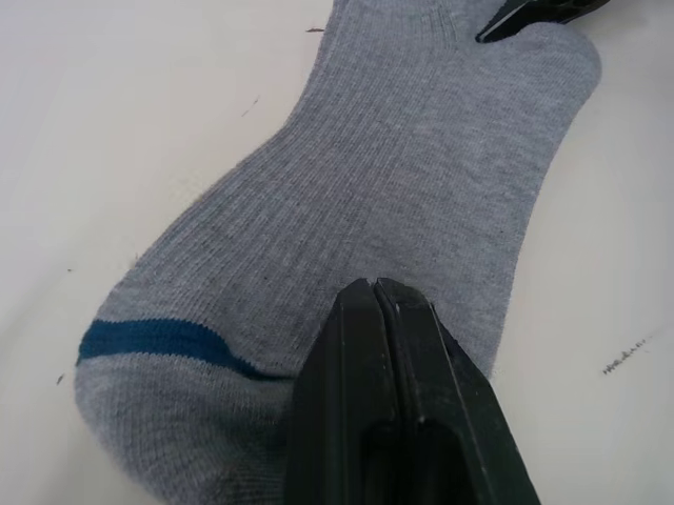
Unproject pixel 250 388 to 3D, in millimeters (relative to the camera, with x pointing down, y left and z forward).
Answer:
(25, 16, 77)

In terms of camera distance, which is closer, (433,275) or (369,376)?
(369,376)

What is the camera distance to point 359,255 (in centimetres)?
10.0

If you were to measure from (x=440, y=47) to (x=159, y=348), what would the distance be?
0.415 feet

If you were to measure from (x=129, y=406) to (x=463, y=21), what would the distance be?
0.154 metres

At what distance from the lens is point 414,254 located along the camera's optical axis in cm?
10.2

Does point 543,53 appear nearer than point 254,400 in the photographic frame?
No

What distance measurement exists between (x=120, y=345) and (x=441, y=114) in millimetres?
104

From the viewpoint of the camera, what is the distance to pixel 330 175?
108 mm

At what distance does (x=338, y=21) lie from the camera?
138 millimetres

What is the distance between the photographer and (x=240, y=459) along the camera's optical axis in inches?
2.61

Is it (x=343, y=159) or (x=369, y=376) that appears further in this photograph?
(x=343, y=159)

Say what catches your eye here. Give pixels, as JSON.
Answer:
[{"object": "blue band", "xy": [157, 338]}]

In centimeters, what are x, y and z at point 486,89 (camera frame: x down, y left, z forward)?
(-5.2, -4.8, 13.2)

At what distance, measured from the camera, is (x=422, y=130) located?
0.392 ft

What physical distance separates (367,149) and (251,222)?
0.039m

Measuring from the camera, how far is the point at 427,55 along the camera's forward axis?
0.136 meters

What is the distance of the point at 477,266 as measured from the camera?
0.338 ft
